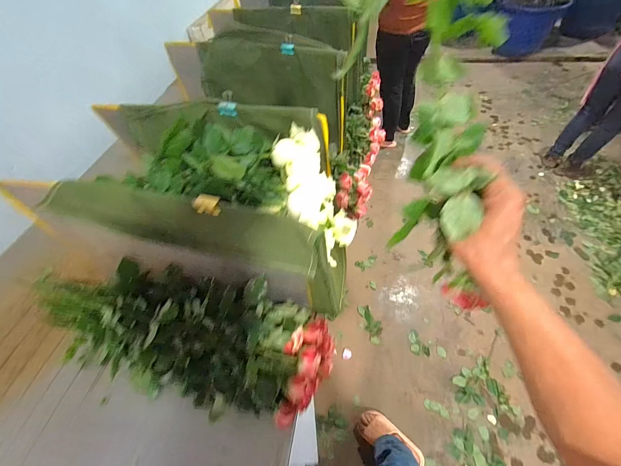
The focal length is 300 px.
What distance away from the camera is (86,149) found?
1.351m

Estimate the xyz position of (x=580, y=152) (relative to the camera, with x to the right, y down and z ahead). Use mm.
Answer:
(1597, -473, 1756)

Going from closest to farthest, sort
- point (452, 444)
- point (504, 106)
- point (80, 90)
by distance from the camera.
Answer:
point (452, 444)
point (80, 90)
point (504, 106)

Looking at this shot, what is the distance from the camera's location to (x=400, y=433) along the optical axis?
108.8cm

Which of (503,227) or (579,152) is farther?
(579,152)

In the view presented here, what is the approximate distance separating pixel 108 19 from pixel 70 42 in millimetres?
250

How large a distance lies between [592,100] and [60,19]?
248.2 centimetres

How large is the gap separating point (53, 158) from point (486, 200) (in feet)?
4.933

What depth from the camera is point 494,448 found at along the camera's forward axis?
42.69 inches

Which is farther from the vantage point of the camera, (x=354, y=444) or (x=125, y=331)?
(x=354, y=444)

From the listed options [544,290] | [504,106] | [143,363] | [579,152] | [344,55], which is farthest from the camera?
[504,106]

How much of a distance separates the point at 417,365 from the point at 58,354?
1.245m

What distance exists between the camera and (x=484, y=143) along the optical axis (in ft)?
7.170

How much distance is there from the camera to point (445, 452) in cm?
108.6

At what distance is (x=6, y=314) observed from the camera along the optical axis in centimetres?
74.4

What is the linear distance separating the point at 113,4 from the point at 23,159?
79.2 cm

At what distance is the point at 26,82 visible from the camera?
97.7 cm

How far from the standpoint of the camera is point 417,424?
1161mm

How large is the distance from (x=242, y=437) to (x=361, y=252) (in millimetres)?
1180

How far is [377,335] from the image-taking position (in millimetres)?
1396

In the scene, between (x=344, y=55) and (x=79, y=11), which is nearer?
(x=344, y=55)

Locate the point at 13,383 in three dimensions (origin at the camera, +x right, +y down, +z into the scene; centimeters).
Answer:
(-64.3, 32.6, 64.6)

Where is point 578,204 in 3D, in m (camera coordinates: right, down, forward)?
(1.523, -0.160, 1.689)
